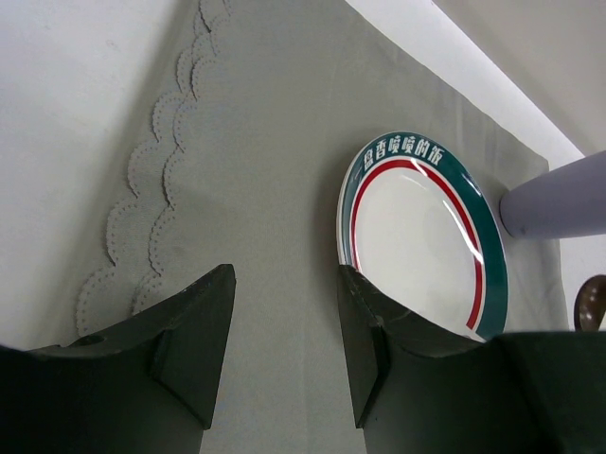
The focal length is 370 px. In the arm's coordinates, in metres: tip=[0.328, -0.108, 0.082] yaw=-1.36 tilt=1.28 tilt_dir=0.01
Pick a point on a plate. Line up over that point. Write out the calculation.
Plate: at (418, 231)
Going straight down, the gripper lands at: (226, 295)
Offset right in the picture ≈ 0.161 m
Offset up in the picture ≈ 0.066 m
Picture right, in the arm's axes = (cos(yaw), sin(yaw)) = (cos(-1.36), sin(-1.36)) = (0.209, -0.978)
Picture up, in the arm's axes = (-sin(yaw), cos(yaw)) = (0.978, 0.209)
Move = offset right × picture right + offset up × picture up = 0.161 × (0.209, -0.978) + 0.066 × (0.978, 0.209) = (0.098, -0.144) m
New position = tip + move = (0.328, -0.108) + (0.098, -0.144) = (0.426, -0.252) m
Distance to move = √(0.098² + (-0.144)²) = 0.174 m
Lined up before moving (within 0.02 m)? 0.174 ≥ 0.02, so no
